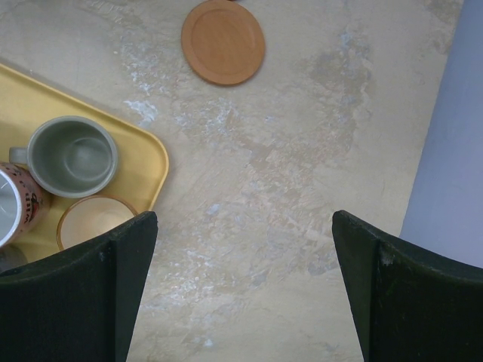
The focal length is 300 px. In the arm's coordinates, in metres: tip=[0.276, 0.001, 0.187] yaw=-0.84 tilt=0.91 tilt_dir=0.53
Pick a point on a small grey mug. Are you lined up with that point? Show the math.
Small grey mug: pixel (71, 157)
Spot straight below the gripper: (204, 198)
Gap right in the image ≈ -0.127 m
Gap up in the image ≈ 0.041 m
Image right, in the arm's axes = (cos(yaw), sin(yaw)) = (cos(-0.84), sin(-0.84)) = (0.667, -0.745)
Image up, in the arm's axes = (-sin(yaw), cos(yaw)) = (0.745, 0.667)
Move = gap right × image right + gap up × image up = -0.127 × (0.667, -0.745) + 0.041 × (0.745, 0.667) = (-0.054, 0.122) m
New position = tip + move = (0.276, 0.001) + (-0.054, 0.122) = (0.222, 0.123) m
Distance to move = √((-0.054)² + 0.122²) = 0.133 m
Lined up (within 0.02 m)? 0.133 ≥ 0.02, so no
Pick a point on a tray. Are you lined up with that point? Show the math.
Tray: pixel (29, 102)
Spot straight below the gripper: (204, 198)
Gap right in the image ≈ -0.164 m
Gap up in the image ≈ 0.093 m
Image right, in the arm's axes = (cos(yaw), sin(yaw)) = (cos(-0.84), sin(-0.84)) = (0.667, -0.745)
Image up, in the arm's axes = (-sin(yaw), cos(yaw)) = (0.745, 0.667)
Move = gap right × image right + gap up × image up = -0.164 × (0.667, -0.745) + 0.093 × (0.745, 0.667) = (-0.040, 0.184) m
New position = tip + move = (0.276, 0.001) + (-0.040, 0.184) = (0.236, 0.185) m
Distance to move = √((-0.040)² + 0.184²) = 0.188 m
Lined up (within 0.02 m)? 0.188 ≥ 0.02, so no
